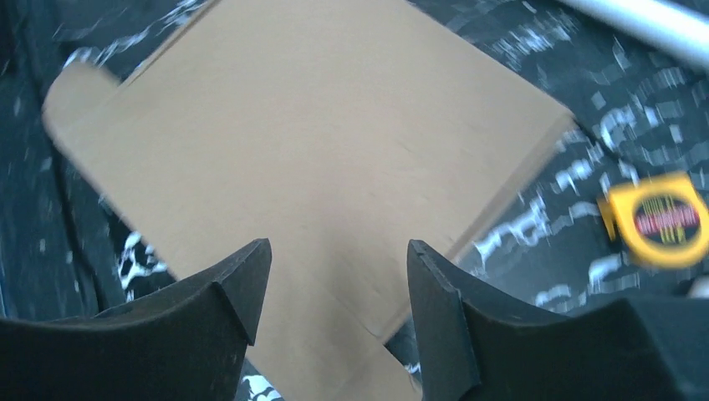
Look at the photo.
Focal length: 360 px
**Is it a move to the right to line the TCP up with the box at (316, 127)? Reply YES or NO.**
NO

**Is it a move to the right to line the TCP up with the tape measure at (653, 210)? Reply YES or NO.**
YES

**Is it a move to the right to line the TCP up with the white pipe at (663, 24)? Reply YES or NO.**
YES

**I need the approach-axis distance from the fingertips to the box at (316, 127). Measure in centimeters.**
Approx. 11.1 centimeters.

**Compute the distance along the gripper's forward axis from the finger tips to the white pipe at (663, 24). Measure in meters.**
The white pipe at (663, 24): 0.191 meters.

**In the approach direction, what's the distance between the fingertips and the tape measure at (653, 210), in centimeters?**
That'd be 6.6 centimeters.

